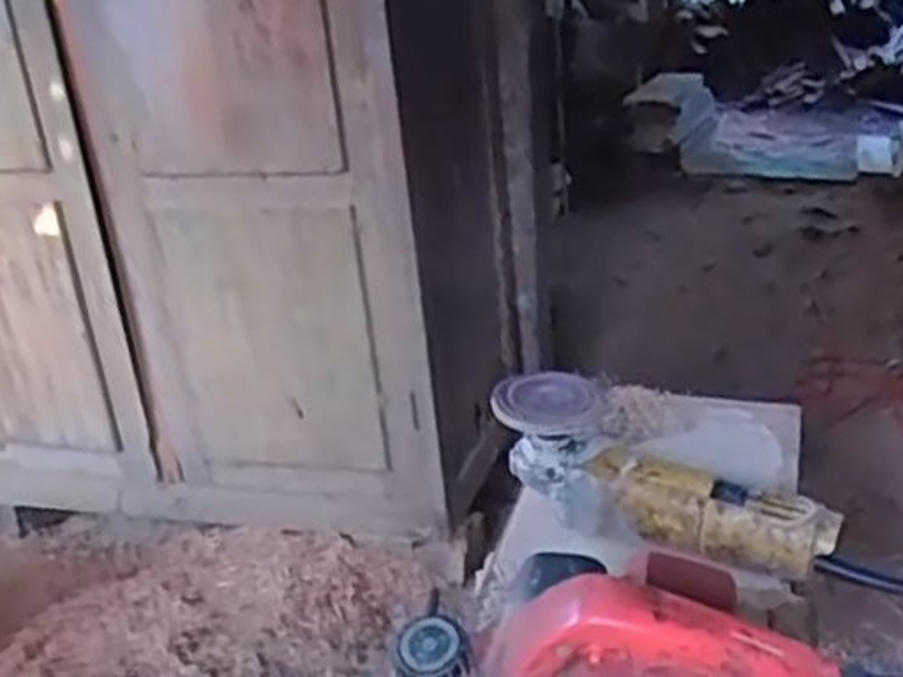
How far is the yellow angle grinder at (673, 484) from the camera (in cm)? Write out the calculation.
Opposite edges: (512, 445), (844, 520)
Actual span ≈ 27.5 cm
Span in the image = √((844 − 512)² + (520 − 445)²) = 340 px
Focal length ≈ 1060 px
Distance = focal length × actual span ÷ span in the image = 1060 × 27.5 ÷ 340 = 85.7 cm
